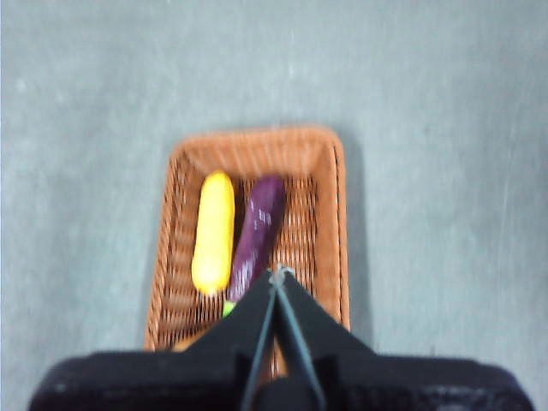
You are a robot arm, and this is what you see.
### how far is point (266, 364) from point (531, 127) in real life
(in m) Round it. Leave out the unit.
0.47

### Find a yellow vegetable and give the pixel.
(212, 234)

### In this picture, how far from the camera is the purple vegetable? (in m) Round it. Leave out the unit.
0.40

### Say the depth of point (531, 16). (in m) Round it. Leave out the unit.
0.49

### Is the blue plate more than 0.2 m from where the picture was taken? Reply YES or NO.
not in the image

